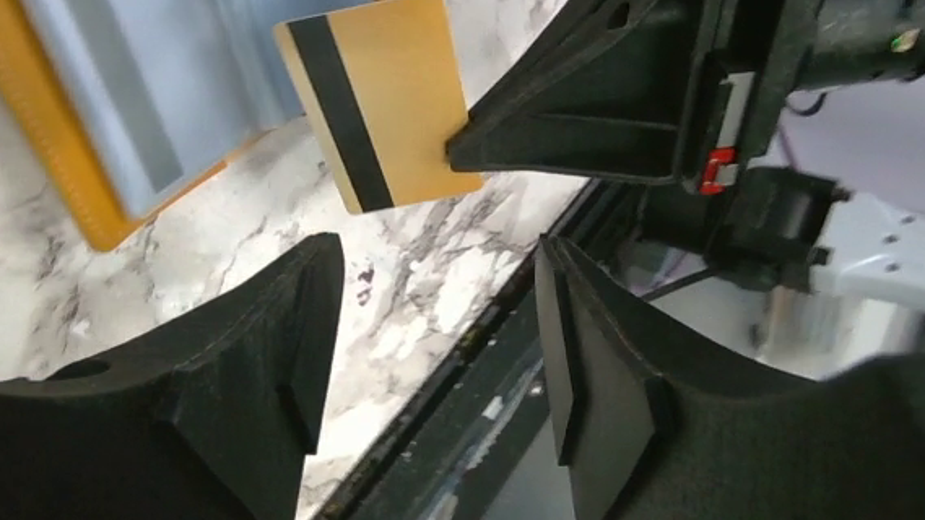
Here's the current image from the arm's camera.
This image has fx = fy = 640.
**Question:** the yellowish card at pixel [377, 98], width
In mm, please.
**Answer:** 53

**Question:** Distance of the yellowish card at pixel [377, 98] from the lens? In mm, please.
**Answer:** 215

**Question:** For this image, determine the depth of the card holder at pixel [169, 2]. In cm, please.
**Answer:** 20.7

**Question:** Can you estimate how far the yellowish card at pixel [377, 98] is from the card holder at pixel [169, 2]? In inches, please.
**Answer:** 2.9

